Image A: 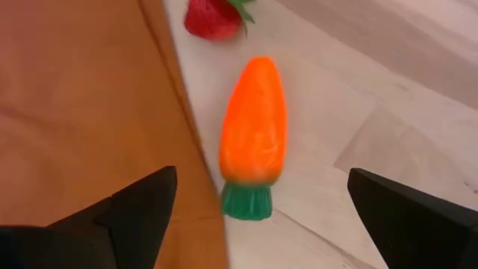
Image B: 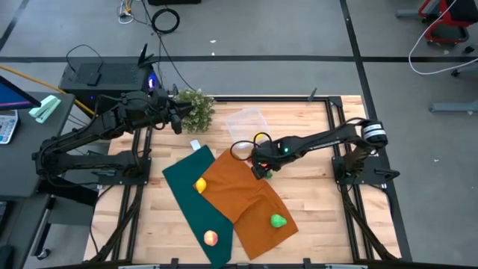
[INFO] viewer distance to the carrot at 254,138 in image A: 12.4 centimetres.
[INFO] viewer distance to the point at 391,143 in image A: 15.3 centimetres.
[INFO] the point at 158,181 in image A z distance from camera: 8.7 centimetres.
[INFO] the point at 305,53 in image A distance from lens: 15.0 centimetres.
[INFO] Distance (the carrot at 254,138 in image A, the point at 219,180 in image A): 5.7 centimetres.
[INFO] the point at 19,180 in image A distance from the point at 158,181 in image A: 16.0 centimetres.
